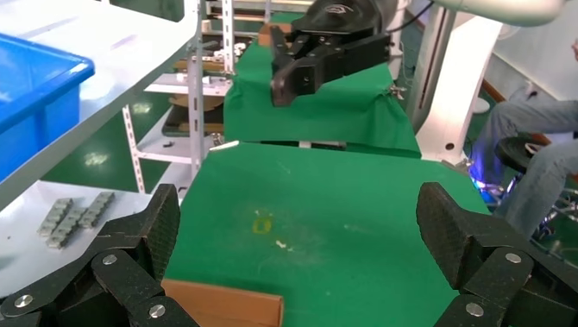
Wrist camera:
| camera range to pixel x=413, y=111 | 194.7 cm |
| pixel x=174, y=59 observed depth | 58.4 cm |
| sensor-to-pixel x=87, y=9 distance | 67.9 cm |
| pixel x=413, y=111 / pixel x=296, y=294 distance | 159.4 cm |
